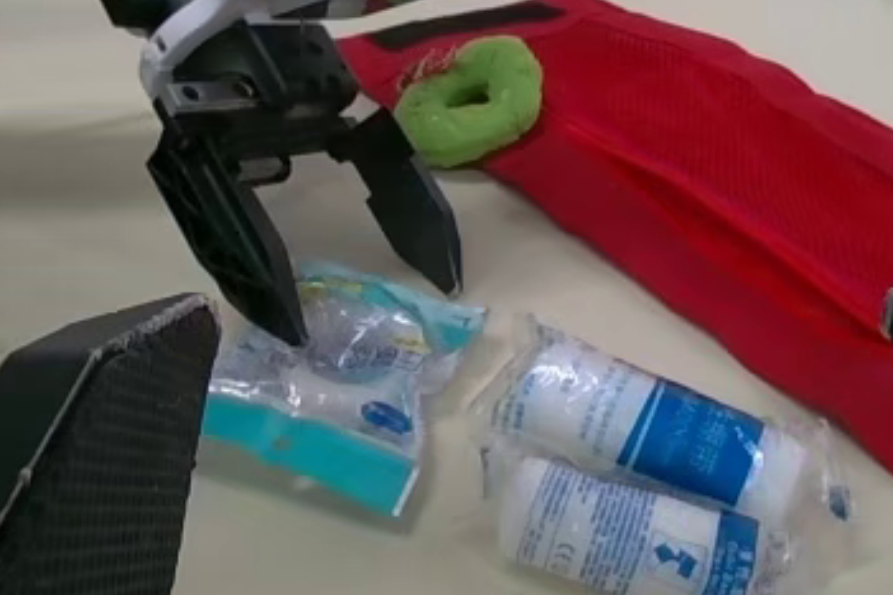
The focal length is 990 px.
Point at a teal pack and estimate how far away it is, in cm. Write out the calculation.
Location: (326, 410)
Edge pixels: (242, 330), (420, 406)
Apparent size = sqrt((420 - 242)**2 + (406 - 330)**2) = 194 px
Real size ~ 6.4 cm
Depth = focal length * real size / apparent size = 990 * 6.4 / 194 = 32.7 cm
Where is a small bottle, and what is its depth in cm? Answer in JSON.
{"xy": [706, 565], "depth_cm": 24.0}
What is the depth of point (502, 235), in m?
0.38
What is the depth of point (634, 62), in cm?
48.6
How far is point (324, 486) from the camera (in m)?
0.28
